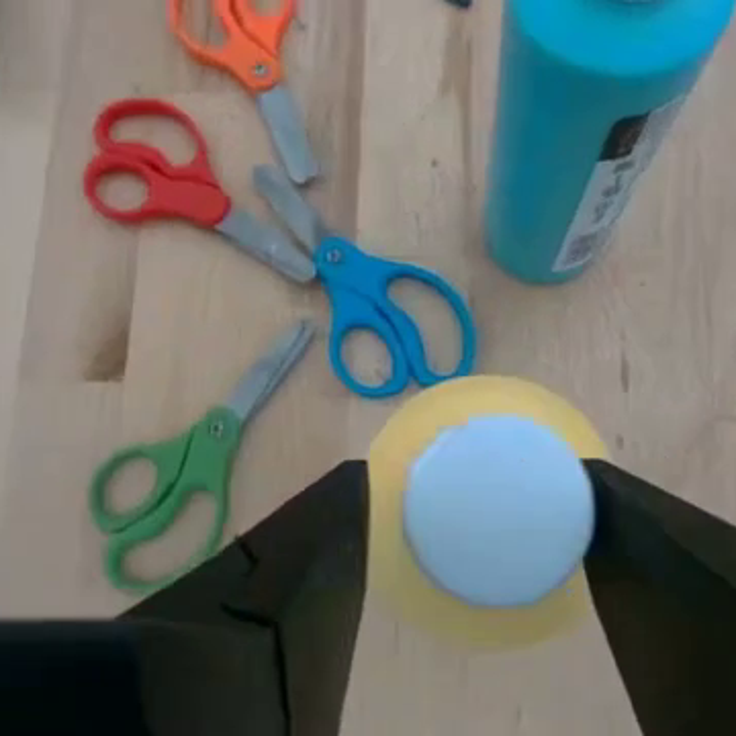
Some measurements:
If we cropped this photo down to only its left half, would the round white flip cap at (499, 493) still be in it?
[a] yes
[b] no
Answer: [b] no
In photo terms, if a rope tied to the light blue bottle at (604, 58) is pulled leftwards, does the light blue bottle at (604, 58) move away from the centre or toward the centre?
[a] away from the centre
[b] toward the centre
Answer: [b] toward the centre
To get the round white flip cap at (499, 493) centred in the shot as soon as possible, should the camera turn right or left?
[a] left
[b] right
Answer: [b] right
